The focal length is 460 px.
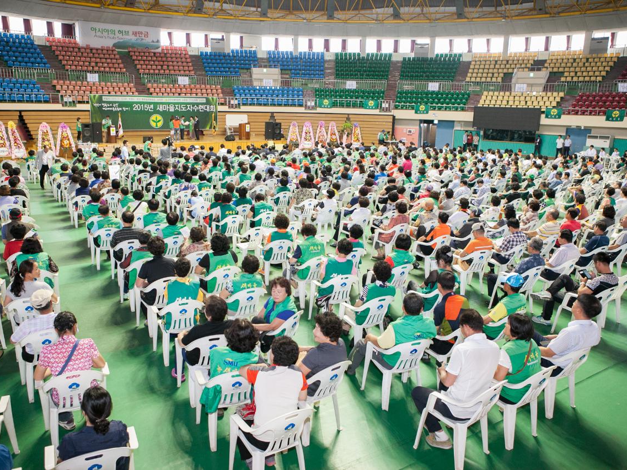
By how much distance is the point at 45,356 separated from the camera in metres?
3.79

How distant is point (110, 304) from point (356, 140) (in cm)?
2307

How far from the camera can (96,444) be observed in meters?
3.03

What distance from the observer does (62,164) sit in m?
13.3

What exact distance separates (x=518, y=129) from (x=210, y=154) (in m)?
19.0

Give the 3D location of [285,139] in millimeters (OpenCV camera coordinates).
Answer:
(-1661, -5781, 27540)

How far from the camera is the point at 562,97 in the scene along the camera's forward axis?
26842 millimetres

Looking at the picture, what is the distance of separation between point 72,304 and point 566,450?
6.60m

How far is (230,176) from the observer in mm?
12959

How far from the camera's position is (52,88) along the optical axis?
24004mm

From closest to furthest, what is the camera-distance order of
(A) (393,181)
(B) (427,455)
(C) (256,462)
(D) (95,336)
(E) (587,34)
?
(C) (256,462) → (B) (427,455) → (D) (95,336) → (A) (393,181) → (E) (587,34)

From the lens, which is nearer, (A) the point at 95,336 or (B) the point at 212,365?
(B) the point at 212,365

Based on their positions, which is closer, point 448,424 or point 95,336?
point 448,424

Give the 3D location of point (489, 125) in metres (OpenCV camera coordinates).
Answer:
(10.44, -6.46, 27.11)

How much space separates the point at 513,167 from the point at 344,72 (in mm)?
21135

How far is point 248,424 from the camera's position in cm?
389

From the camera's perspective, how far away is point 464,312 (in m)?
4.06

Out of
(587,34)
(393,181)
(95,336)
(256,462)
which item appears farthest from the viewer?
(587,34)

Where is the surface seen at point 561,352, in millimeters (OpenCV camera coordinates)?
(2451, 1162, 4538)

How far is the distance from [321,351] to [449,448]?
154cm

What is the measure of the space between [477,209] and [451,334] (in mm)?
6986

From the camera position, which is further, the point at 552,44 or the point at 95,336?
the point at 552,44

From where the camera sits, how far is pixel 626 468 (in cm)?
410
